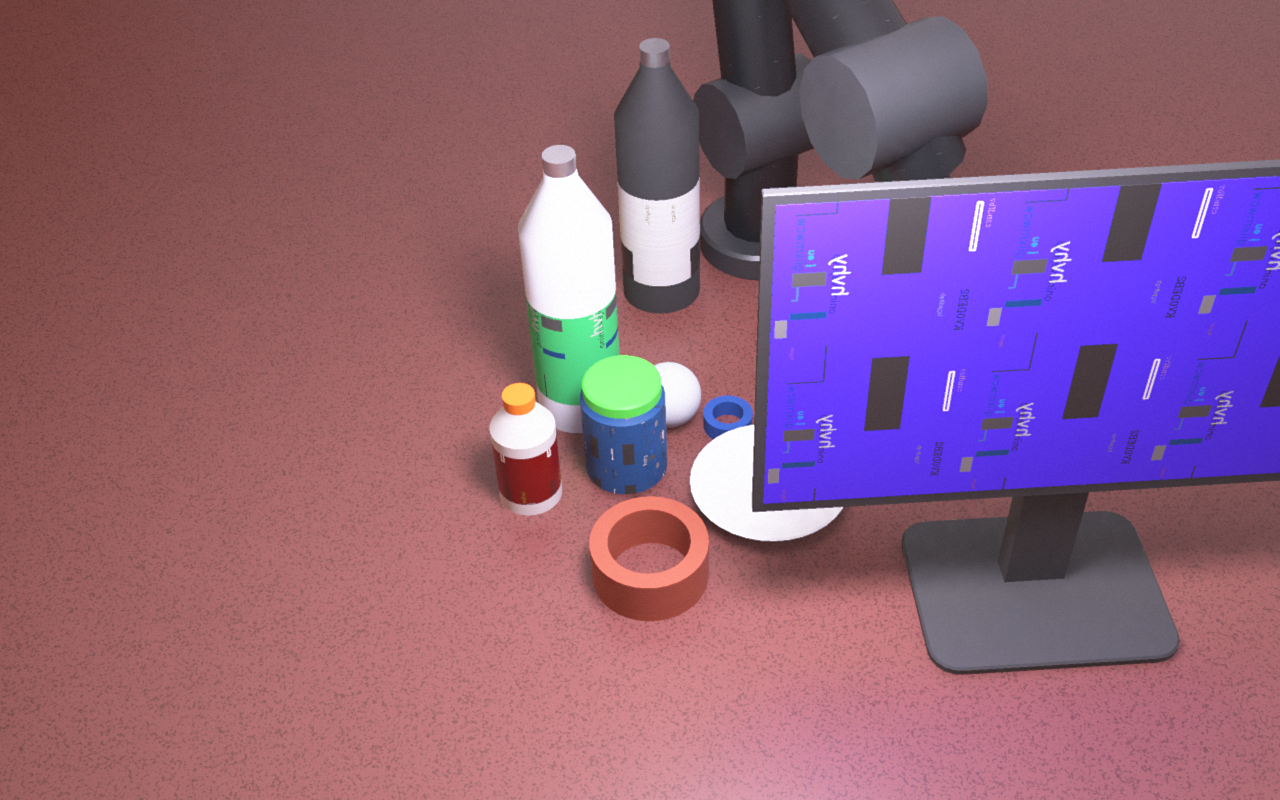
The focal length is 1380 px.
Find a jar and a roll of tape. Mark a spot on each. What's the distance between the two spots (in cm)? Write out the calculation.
Jar: pixel (624, 424), depth ≈ 128.2 cm
Roll of tape: pixel (644, 529), depth ≈ 129.4 cm
Offset in the image plane ≈ 10.1 cm
Depth offset = 129.4 - 128.2 = 1.2 cm
Total distance = √(offset in the image plane² + depth offset²) = √(10.1² + 1.2²) = 10.2 cm
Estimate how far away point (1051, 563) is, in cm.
123.2
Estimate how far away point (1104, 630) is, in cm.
120.6
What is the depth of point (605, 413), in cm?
127.9
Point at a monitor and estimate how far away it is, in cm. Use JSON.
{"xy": [1021, 383], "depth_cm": 106.1}
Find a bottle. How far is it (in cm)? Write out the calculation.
Position in the image: (658, 186)
Edge pixels: (617, 176), (698, 175)
Apparent size = √((698 - 617)² + (176 - 175)²) = 81 px
Real size ≈ 8.5 cm
Distance = focal length × real size / apparent size = 1380 × 8.5 / 81 = 144.8 cm
